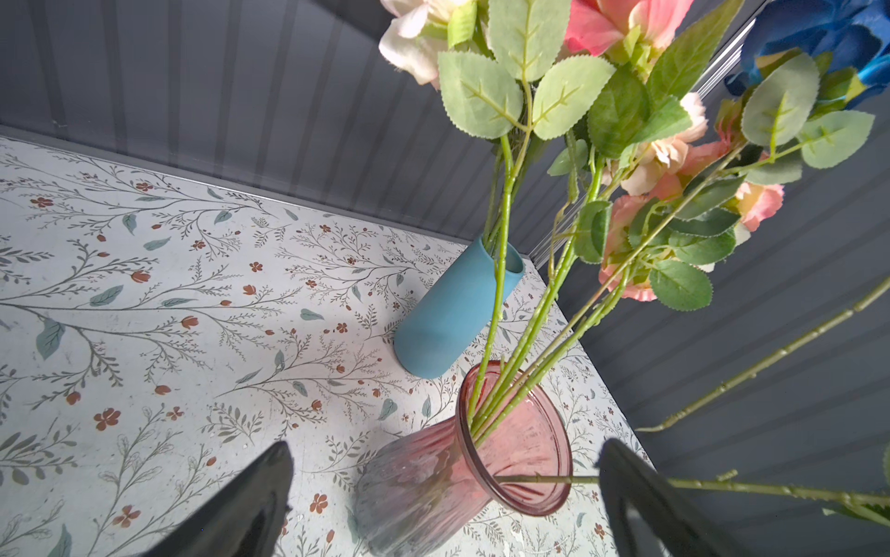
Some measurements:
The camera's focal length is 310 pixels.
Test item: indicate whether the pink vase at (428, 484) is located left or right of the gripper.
left

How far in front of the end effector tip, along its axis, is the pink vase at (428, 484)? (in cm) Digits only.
9.3

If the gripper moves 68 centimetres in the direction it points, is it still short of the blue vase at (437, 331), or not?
Nope

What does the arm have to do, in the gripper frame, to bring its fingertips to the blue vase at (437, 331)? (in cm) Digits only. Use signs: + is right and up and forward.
-1.0, -15.7, 27.5

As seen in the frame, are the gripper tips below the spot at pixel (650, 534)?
Nope

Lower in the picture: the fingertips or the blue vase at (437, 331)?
The fingertips

